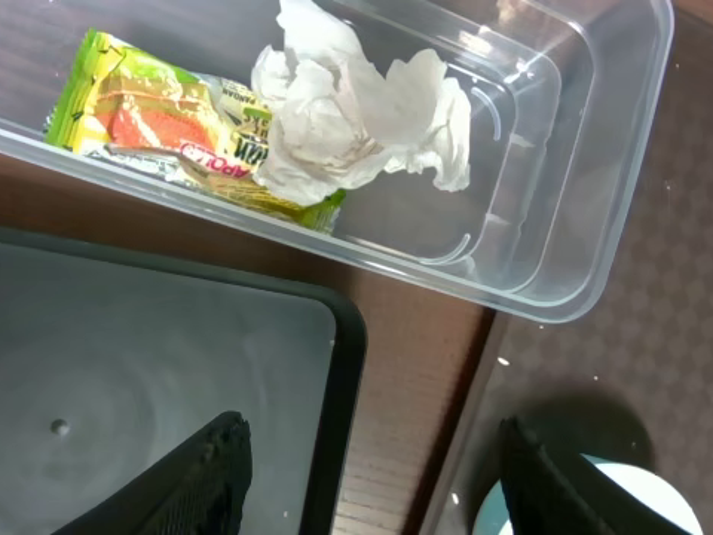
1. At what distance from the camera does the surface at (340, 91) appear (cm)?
19.7 centimetres
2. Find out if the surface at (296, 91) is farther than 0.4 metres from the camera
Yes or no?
No
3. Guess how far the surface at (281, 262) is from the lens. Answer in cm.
25.4 centimetres
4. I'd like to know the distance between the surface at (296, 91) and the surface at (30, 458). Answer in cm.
21.6 centimetres
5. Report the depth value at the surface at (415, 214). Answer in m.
0.260 metres
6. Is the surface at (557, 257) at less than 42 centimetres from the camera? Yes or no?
Yes
